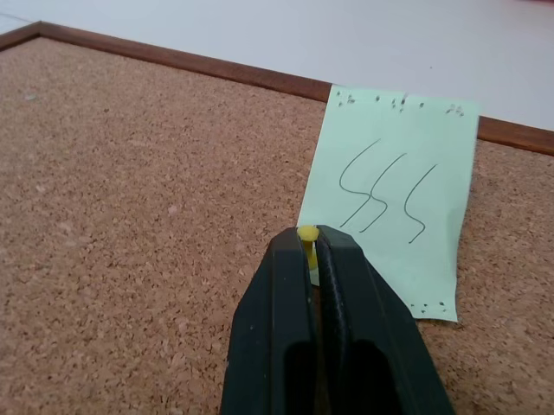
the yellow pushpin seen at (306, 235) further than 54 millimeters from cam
Yes.
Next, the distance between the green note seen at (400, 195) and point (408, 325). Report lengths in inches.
About 2.2 inches.
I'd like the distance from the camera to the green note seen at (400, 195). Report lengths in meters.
About 0.112 meters.
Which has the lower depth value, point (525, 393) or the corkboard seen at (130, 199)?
Point (525, 393).
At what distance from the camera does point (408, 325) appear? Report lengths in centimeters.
About 6.4 centimeters.
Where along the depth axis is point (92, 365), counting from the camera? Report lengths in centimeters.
About 8.4 centimeters.
